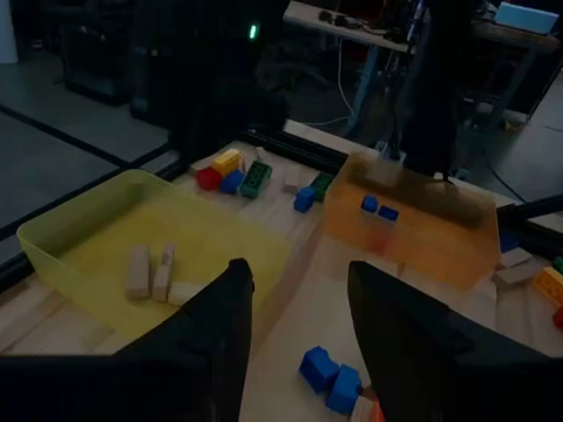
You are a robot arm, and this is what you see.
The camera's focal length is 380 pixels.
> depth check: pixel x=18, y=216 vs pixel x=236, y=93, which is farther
pixel x=18, y=216
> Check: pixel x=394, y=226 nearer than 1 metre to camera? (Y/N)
Y
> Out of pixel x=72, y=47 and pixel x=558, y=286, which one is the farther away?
pixel x=72, y=47
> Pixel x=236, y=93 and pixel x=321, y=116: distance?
about 3.06 metres
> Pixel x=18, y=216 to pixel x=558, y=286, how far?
about 1.98 metres
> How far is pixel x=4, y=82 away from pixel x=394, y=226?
about 3.31 metres
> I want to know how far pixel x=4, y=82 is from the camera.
about 2.76 metres
